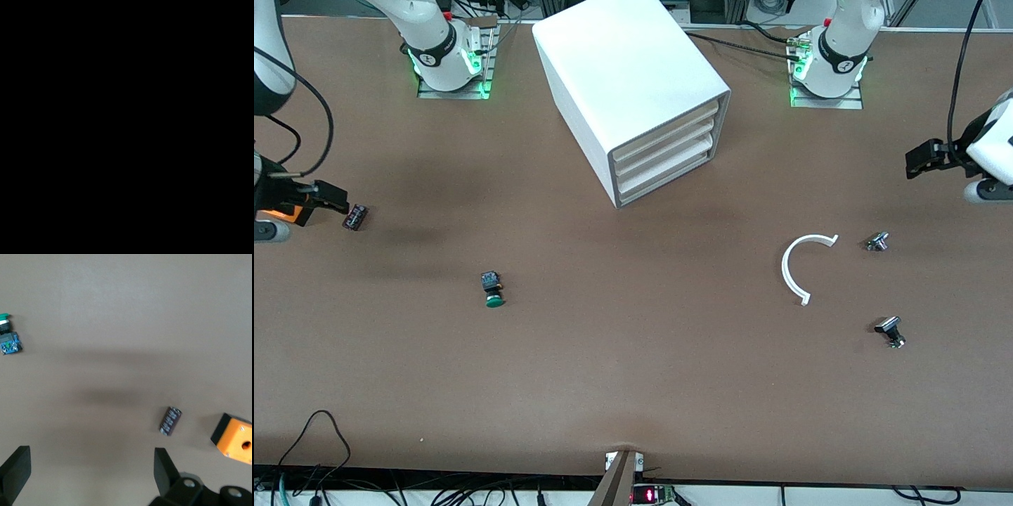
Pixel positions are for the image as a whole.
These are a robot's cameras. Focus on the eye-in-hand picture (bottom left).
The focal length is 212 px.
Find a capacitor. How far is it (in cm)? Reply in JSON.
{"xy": [170, 420], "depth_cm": 47.5}
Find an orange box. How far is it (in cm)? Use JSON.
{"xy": [240, 439], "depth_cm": 44.8}
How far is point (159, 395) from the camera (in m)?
0.485
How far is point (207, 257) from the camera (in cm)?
41.0
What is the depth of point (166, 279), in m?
0.420
